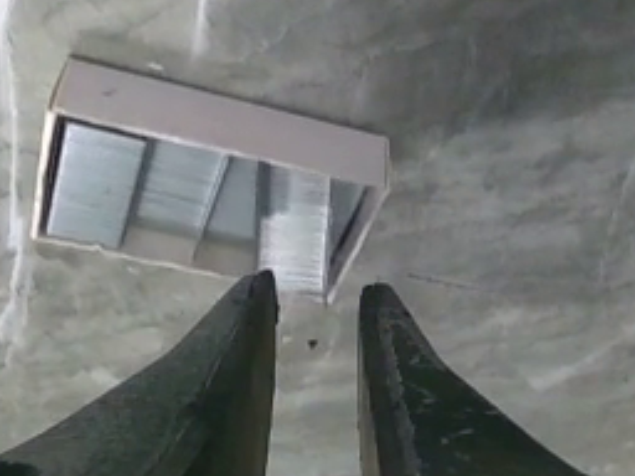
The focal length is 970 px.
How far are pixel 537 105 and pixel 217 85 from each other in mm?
53

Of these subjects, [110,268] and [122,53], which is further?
[110,268]

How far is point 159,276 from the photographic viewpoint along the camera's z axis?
0.630 ft

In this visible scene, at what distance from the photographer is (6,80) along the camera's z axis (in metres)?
0.158

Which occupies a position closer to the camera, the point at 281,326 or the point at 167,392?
the point at 167,392

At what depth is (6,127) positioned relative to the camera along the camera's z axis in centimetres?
16.5

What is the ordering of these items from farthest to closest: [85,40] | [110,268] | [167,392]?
[110,268] > [85,40] > [167,392]

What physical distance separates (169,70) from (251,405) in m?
0.066

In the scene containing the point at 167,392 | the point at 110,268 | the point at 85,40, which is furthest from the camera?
the point at 110,268

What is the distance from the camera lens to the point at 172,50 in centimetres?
15.3

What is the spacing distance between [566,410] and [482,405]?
0.136 m

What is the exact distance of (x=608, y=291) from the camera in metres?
0.192

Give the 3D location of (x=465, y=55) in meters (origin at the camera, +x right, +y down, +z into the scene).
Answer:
(0.023, -0.029, 0.151)

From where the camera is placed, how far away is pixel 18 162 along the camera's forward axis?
0.171 metres

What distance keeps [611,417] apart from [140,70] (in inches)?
5.38

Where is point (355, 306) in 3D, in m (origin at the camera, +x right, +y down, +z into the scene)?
(0.008, 0.014, 0.197)

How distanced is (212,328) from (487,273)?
83mm

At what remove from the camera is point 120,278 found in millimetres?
193

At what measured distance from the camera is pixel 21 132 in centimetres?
16.6

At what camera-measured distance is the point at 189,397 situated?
0.097 m

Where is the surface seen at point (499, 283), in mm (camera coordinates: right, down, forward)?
(36, 9, 191)

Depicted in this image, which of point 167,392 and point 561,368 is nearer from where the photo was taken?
point 167,392

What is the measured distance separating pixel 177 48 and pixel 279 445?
0.383ft
